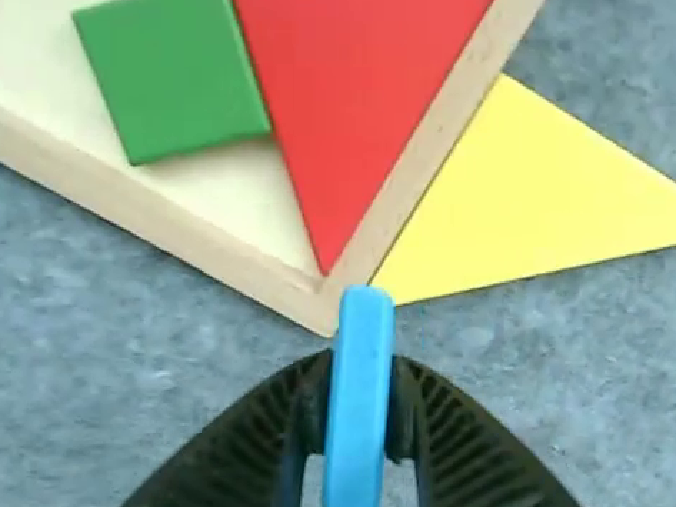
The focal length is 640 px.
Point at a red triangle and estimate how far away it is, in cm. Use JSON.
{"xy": [358, 79], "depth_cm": 14.3}
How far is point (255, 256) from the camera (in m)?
0.16
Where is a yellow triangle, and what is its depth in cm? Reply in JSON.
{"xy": [528, 193], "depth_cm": 15.1}
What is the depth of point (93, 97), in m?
0.15
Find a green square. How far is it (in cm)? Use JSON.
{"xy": [173, 66], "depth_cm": 14.1}
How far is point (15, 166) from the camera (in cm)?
15.4
